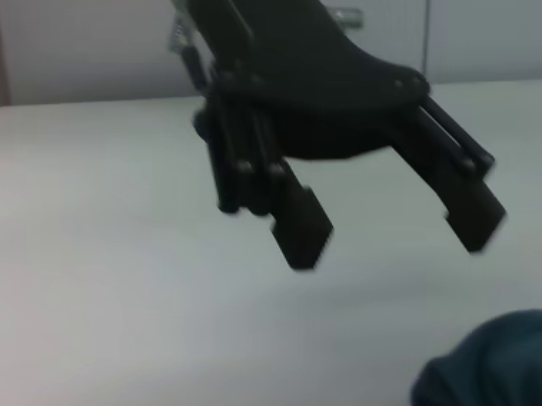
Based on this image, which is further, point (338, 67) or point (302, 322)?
point (302, 322)

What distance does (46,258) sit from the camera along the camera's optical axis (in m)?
0.563

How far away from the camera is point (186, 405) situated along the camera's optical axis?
0.438m

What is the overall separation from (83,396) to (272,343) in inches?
3.93

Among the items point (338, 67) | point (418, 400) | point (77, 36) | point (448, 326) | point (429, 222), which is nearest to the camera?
point (338, 67)

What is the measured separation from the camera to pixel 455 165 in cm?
33.7

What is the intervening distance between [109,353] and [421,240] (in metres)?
0.216

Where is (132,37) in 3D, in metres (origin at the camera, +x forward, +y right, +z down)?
(0.809, -0.128, -0.153)

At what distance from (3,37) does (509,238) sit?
0.490m

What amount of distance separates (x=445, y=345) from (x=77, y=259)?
0.776 ft

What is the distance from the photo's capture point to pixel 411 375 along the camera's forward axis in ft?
1.477

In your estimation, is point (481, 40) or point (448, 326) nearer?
point (448, 326)

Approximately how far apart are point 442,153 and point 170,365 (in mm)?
202

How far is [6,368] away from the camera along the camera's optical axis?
0.468m

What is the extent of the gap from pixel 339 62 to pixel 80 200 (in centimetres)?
33.4

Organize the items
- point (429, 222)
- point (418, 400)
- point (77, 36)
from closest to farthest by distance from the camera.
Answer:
1. point (418, 400)
2. point (429, 222)
3. point (77, 36)

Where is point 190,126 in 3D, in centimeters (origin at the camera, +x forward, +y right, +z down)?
(74.9, -6.8, -6.6)

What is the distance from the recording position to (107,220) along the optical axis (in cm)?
60.4

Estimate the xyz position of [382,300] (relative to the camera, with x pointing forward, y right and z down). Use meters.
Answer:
(0.511, 0.066, 0.058)

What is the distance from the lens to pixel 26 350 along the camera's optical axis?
1.575ft

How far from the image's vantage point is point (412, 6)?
821 mm

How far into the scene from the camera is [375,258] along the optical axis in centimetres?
55.5
